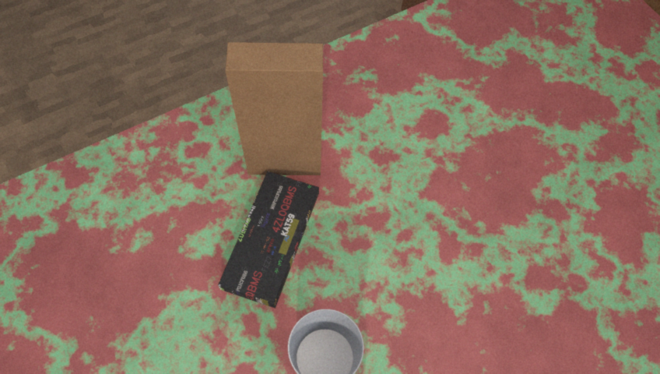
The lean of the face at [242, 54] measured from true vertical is 90 degrees.
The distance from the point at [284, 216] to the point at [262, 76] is 22.6 cm.
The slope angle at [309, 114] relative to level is 90 degrees.
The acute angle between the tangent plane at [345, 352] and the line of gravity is 90 degrees.
